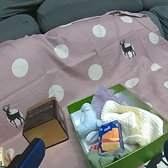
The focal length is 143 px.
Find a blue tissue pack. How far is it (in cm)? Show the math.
Pixel: (111, 138)
Edge pixels: (98, 140), (122, 136)
Size in pixels = √((122 − 98)² + (140 − 136)²) = 24 px
Physical size ≈ 5.3 cm
Depth = focal length × physical size ÷ size in pixels = 143 × 5.3 ÷ 24 = 31.6 cm
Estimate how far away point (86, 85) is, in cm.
62.5
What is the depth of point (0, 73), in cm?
43.2
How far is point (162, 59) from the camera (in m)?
0.726
